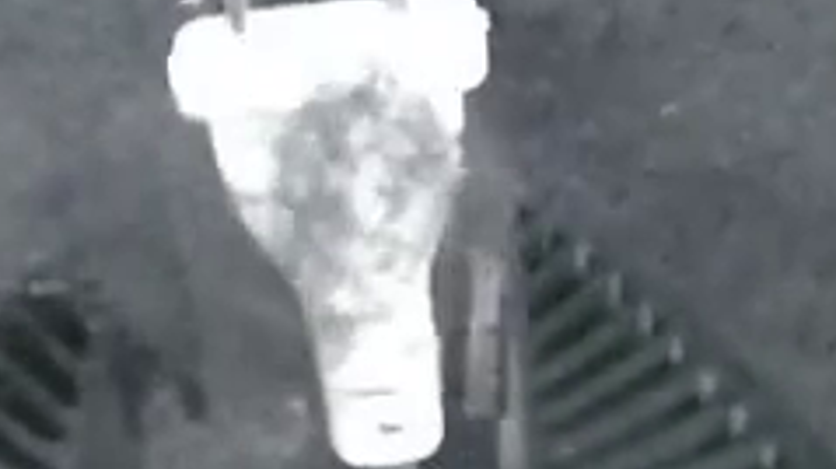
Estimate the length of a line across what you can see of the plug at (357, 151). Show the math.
Physical span ≈ 2.0 cm
Edge pixels: (209, 133), (462, 165)
Apparent span = √((462 − 209)² + (165 − 133)²) = 255 px
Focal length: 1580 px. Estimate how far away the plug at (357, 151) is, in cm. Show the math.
Distance = focal length × physical span / apparent span = 1580 × 2.0 / 255 = 12.4 cm
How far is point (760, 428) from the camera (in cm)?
9.9
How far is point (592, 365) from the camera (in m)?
0.11
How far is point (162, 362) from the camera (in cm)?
14.2
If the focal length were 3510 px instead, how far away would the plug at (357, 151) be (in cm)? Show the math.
Distance = focal length × physical span / apparent span = 3510 × 2.0 / 255 = 27.5 cm
